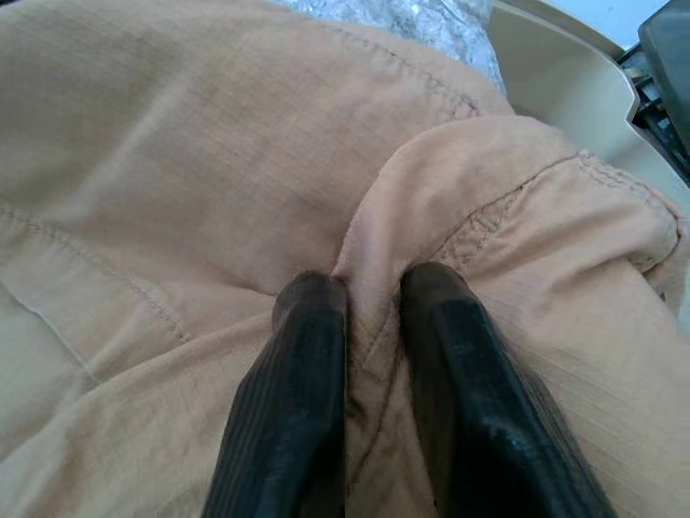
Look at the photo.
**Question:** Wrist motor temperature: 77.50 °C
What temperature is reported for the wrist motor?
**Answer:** 77.50 °C

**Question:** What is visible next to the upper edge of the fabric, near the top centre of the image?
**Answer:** A piece of clear, crinkled plastic is next to the upper edge of the fabric.

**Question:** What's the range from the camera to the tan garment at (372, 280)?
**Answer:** 8.8 cm

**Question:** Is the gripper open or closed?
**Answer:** Mostly closed, around a fold of fabric.

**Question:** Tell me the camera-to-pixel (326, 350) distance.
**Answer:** 6.6 cm

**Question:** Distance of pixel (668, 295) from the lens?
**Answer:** 9.9 cm

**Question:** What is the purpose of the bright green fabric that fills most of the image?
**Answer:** The fabric that fills most of the image is tan rather than bright green.

